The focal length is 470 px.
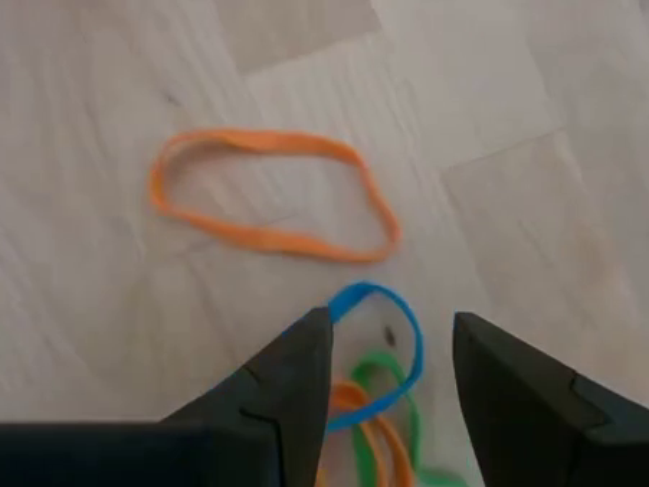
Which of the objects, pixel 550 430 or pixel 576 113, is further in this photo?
pixel 576 113

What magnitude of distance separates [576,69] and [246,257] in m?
0.128

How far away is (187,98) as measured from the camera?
144 millimetres

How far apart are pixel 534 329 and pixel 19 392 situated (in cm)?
15.1

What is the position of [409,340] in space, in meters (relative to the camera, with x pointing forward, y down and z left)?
(0.139, 0.029, -0.026)

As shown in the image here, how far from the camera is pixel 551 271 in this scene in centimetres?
14.6

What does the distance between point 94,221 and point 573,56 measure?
6.45 inches

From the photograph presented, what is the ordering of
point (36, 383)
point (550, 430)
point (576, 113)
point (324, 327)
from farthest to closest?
point (576, 113), point (36, 383), point (324, 327), point (550, 430)

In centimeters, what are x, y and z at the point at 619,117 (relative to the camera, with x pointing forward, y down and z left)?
(15.4, -4.3, -10.2)

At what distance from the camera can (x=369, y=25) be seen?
0.152 m

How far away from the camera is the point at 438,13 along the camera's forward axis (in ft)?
0.505

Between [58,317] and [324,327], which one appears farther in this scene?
[58,317]

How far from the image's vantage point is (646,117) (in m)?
0.155

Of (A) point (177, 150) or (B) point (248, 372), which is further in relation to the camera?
(A) point (177, 150)

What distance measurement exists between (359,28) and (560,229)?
0.093 meters

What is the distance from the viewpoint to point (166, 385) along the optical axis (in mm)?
134

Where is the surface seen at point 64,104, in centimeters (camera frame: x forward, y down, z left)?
(14.2, -4.1, 7.6)

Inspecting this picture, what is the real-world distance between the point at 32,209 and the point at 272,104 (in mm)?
76

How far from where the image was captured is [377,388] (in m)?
0.136

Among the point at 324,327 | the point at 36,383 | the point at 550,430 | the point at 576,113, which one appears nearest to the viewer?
the point at 550,430

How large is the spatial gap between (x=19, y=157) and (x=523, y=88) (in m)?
0.157

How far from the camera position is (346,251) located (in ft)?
0.462

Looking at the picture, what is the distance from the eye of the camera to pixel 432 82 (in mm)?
151
